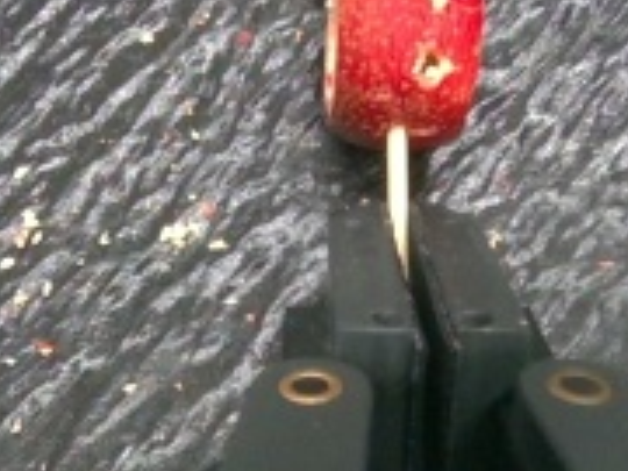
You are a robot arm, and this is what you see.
### Estimate how far from the lens the point at [559, 305] is.
about 115 mm

### Ranking the point at [249, 434] and the thin wooden skewer @ [395, 179] by distance from the camera, which comes out farther?
the thin wooden skewer @ [395, 179]

### the depth at the point at [350, 385]?
about 72 mm

### How much extra depth does the point at [301, 214] have over the point at [392, 294]?
about 38 mm

### Q: distance between the point at [350, 385] and the thin wooden skewer @ [395, 179]?
about 34 mm

### Based on this photo, what's the distance between the point at [392, 294] and the point at [504, 301]?
about 12 mm

### What's nearer the camera in this picture, the point at [504, 301] or the point at [169, 26]?
the point at [504, 301]

